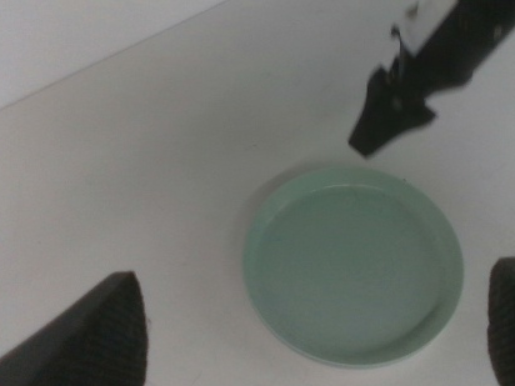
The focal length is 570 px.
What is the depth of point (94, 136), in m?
0.614
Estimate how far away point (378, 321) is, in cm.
48.0
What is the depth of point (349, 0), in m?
0.794
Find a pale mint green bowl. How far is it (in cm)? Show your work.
Pixel: (354, 262)
Edge pixels: (244, 267), (461, 267)
Span in the image = 461 - 244 = 217 px
Physical span ≈ 19.3 cm
Depth = focal length * physical span / span in the image = 570 * 19.3 / 217 = 50.7 cm
